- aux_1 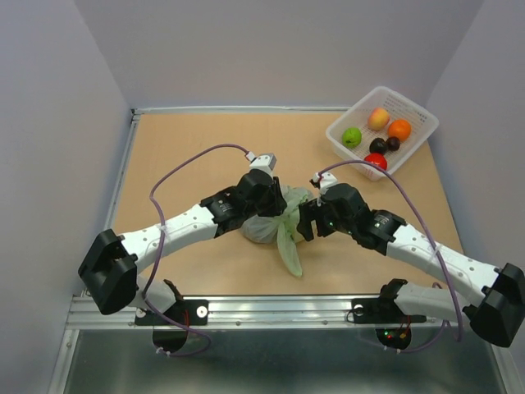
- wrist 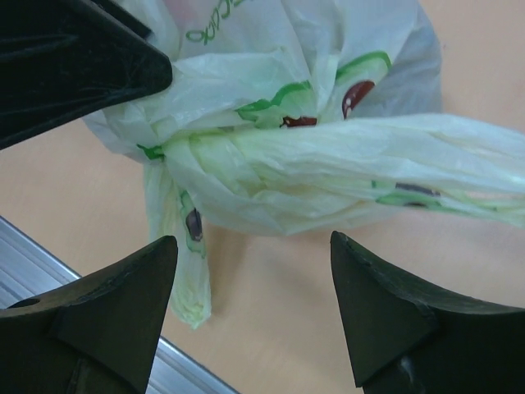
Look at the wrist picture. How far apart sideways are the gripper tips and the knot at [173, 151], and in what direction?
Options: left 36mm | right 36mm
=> left 36mm
